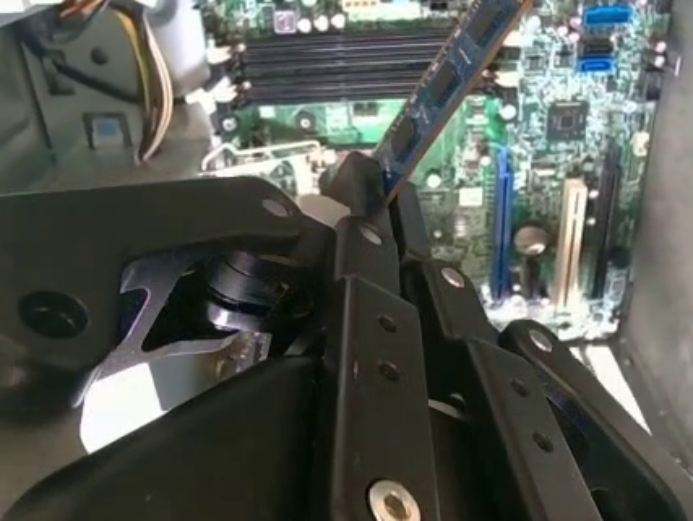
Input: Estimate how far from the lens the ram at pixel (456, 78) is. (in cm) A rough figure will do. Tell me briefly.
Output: The ram at pixel (456, 78) sits 14 centimetres from the camera.
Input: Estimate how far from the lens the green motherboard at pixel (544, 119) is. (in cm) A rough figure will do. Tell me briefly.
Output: The green motherboard at pixel (544, 119) sits 35 centimetres from the camera.
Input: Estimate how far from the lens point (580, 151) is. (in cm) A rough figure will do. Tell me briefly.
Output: Point (580, 151) sits 36 centimetres from the camera.
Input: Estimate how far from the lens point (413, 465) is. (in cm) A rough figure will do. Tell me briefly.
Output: Point (413, 465) sits 7 centimetres from the camera.
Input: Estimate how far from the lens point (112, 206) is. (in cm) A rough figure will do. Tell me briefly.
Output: Point (112, 206) sits 9 centimetres from the camera.
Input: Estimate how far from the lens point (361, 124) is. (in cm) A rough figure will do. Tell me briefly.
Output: Point (361, 124) sits 36 centimetres from the camera.
